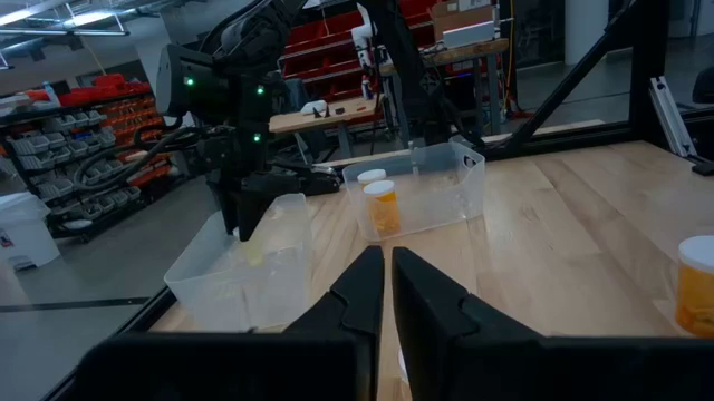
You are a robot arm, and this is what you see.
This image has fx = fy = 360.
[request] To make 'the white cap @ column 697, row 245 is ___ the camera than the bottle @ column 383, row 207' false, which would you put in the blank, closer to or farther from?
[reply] farther from
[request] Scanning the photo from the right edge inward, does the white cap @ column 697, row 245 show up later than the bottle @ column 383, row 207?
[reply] no
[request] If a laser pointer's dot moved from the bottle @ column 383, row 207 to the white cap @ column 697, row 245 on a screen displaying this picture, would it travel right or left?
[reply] right
